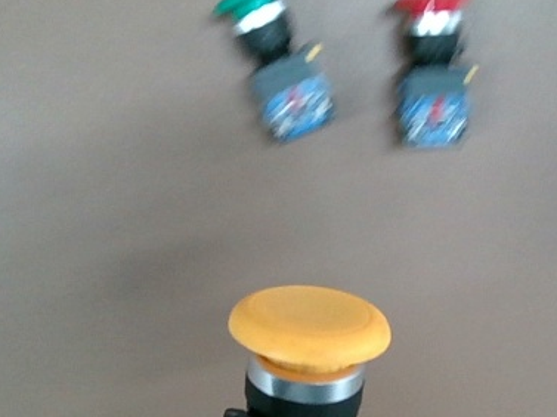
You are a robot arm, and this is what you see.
Q1. distance camera the yellow button
Answer in cm. Round it.
A1. 14 centimeters

Q2. How wide is the yellow button from the gripper's point of view? Answer in cm. Round it.
A2. 4 centimeters

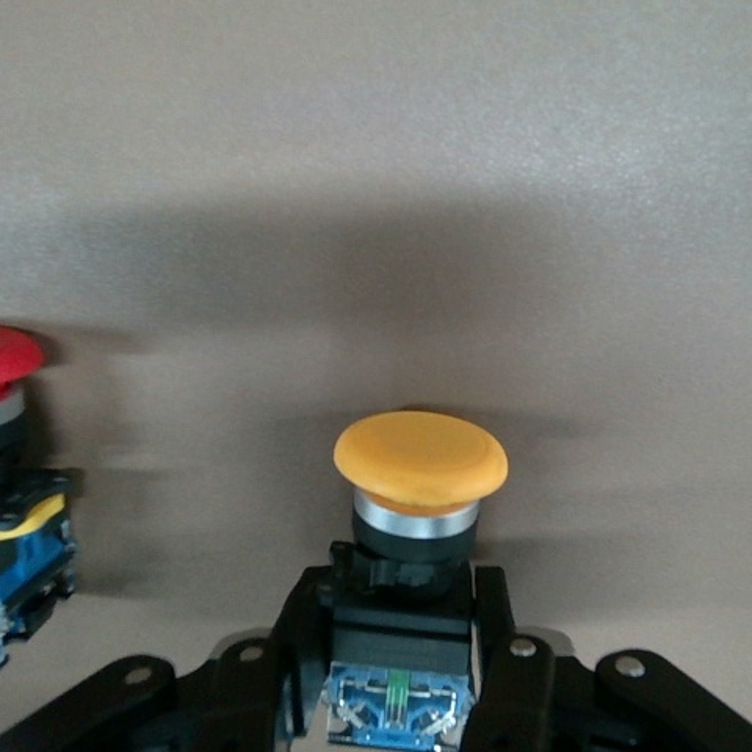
Q3. distance camera the yellow button
Answer in cm. Round it.
A3. 13 centimeters

